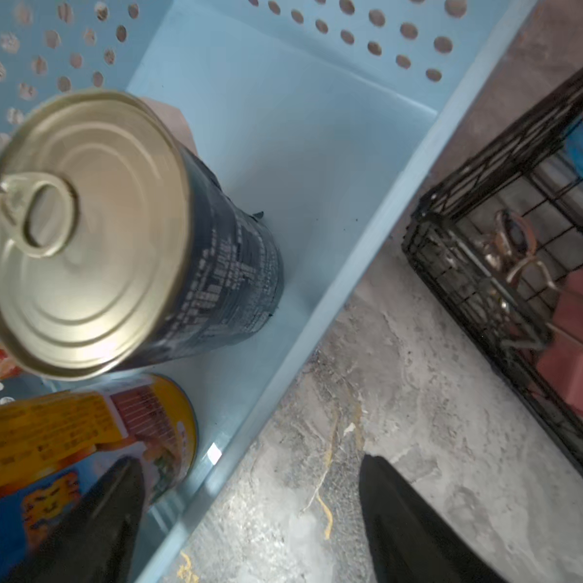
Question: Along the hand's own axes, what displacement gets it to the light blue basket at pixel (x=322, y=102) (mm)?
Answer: right 37 millimetres, up 93 millimetres and forward 142 millimetres

